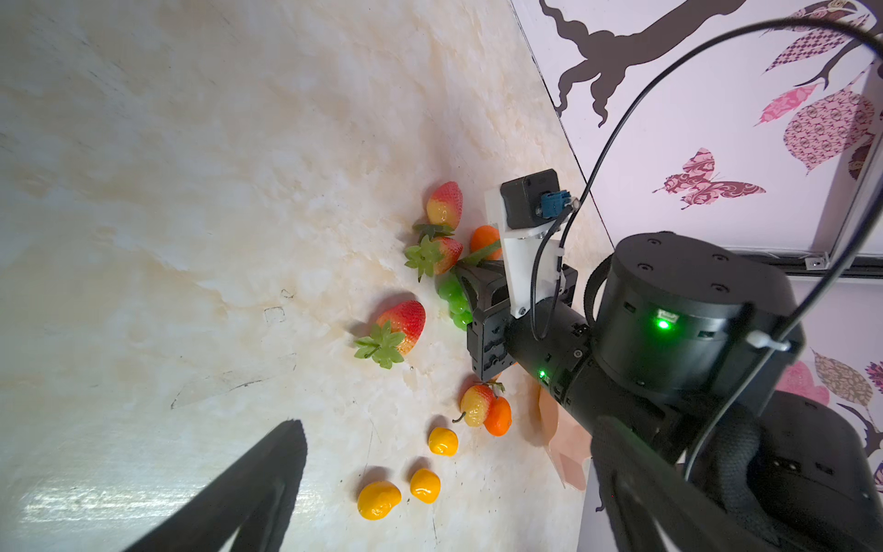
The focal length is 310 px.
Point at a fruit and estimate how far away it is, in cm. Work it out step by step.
Pixel: (381, 495)
Edges: (365, 487), (389, 511)
Apparent span = √((389 − 365)² + (511 − 487)²) = 34 px
True span ≈ 2.7 cm
Distance from the camera = focal length × true span ÷ apparent span = 310 × 2.7 ÷ 34 = 24.6 cm
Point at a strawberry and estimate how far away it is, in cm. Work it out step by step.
Pixel: (433, 255)
Edges: (415, 268), (454, 239)
Apparent span = √((454 − 415)² + (268 − 239)²) = 49 px
True span ≈ 4.4 cm
Distance from the camera = focal length × true span ÷ apparent span = 310 × 4.4 ÷ 49 = 27.8 cm
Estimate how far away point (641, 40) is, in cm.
47.2
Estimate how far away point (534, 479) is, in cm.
51.4
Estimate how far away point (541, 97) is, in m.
0.51
